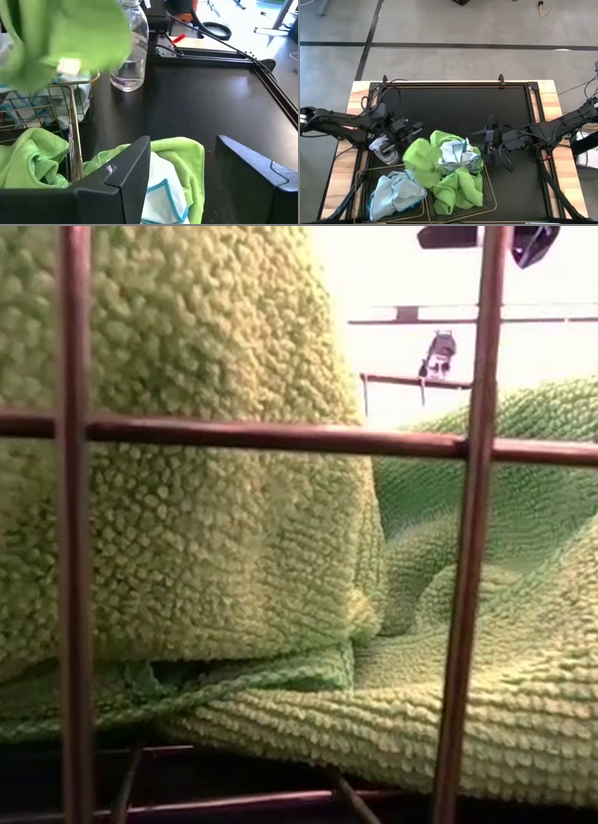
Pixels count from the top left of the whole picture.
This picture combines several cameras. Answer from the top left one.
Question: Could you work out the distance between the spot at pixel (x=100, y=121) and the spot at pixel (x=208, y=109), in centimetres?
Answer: I get 25.7 centimetres.

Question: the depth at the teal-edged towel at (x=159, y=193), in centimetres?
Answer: The teal-edged towel at (x=159, y=193) sits about 29.6 centimetres away.

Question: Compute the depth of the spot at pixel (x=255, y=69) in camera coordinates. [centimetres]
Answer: I'd say 66.6 centimetres.

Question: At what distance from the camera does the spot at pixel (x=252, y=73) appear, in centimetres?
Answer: Estimated at 65.0 centimetres.

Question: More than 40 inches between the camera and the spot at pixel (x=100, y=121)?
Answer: No

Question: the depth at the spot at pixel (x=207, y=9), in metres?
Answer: About 3.684 metres.

